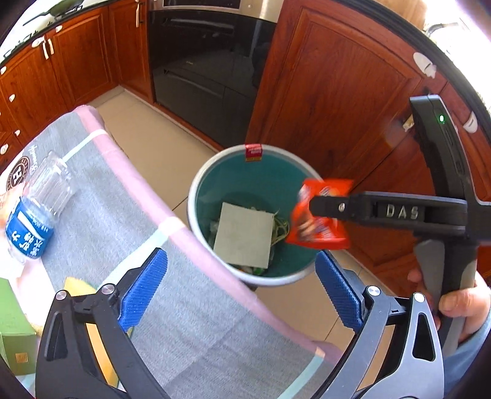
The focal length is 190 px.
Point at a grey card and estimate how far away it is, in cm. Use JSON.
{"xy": [243, 234], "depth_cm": 44.4}
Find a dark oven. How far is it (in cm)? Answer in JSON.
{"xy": [208, 71], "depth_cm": 50.6}
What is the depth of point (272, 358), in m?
0.130
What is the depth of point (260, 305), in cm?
16.1
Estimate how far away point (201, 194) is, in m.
0.297
